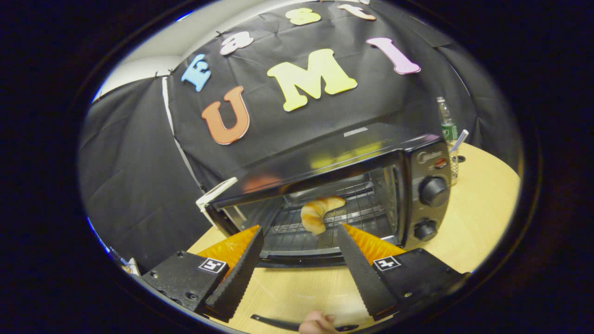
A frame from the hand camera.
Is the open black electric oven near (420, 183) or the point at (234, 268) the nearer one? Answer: The point at (234, 268)
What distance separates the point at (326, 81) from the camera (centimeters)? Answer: About 53.7 cm
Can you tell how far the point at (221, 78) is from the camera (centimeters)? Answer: About 62.0 cm
